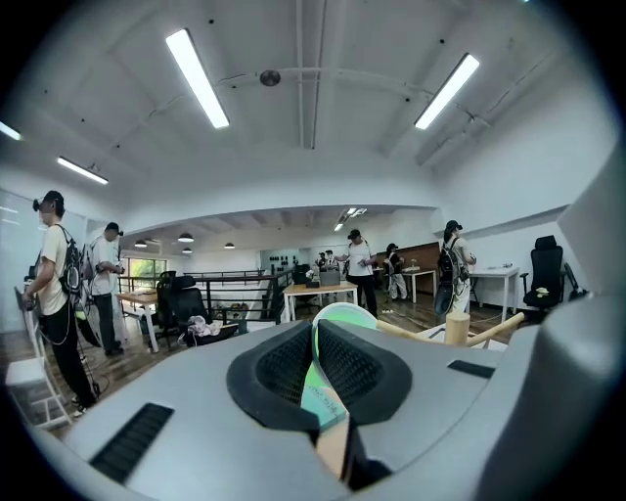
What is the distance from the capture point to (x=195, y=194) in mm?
2622

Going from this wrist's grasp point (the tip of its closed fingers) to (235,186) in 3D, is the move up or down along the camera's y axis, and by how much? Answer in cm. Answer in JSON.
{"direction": "up", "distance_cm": 132.1}

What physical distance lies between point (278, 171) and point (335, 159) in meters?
1.224

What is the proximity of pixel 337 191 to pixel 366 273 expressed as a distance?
171.9 centimetres

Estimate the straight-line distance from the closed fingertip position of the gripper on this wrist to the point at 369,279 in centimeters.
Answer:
293.2

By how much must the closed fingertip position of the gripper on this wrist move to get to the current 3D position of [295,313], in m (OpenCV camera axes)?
(-0.394, 1.490, 3.208)

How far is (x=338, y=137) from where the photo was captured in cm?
267.8

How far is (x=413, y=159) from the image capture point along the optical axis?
2994 mm

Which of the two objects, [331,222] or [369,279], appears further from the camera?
[331,222]

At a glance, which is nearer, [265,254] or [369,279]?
[369,279]

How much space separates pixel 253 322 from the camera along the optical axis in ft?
8.014

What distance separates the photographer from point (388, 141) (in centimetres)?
262.9

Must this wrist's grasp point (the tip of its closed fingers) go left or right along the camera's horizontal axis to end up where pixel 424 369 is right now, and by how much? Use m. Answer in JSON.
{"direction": "right", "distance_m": 0.039}

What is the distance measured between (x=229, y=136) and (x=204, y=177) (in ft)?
3.392

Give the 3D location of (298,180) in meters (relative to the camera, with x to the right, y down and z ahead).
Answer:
(-0.268, -1.354, 2.796)

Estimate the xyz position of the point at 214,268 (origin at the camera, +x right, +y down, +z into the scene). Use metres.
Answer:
(-3.332, 0.694, 4.515)

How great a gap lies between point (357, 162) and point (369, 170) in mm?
307

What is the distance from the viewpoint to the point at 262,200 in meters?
2.719

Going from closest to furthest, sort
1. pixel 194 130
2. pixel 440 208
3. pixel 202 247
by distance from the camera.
1. pixel 194 130
2. pixel 440 208
3. pixel 202 247

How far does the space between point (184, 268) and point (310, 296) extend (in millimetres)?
4677

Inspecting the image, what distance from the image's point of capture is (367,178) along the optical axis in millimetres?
2875

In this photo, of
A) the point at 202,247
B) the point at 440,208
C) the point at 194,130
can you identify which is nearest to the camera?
the point at 194,130

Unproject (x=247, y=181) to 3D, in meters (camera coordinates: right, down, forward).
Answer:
(-1.307, -1.362, 2.730)

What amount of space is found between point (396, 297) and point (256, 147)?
531.3 cm

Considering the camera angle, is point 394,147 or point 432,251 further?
point 432,251

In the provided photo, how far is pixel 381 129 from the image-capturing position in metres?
2.383

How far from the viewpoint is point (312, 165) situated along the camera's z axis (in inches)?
111.66
